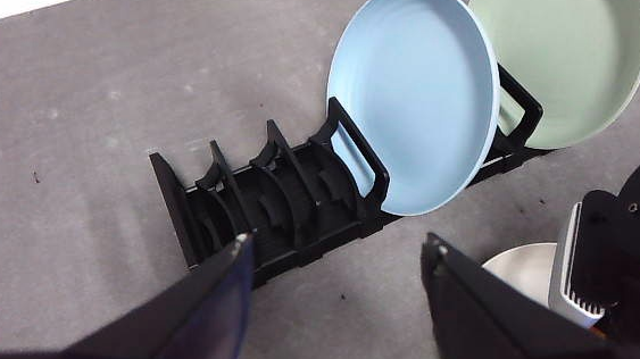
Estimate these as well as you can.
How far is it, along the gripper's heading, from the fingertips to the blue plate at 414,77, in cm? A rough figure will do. 35cm
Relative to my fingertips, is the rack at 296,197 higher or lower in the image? higher
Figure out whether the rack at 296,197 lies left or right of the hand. left
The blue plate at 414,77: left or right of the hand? right
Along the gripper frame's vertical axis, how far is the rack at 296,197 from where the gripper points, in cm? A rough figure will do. 14cm down
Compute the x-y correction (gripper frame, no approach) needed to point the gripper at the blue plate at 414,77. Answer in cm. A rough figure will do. 7cm right, 3cm down
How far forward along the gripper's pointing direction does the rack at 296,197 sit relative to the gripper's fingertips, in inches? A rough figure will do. 13in
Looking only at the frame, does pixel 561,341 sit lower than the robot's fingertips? yes
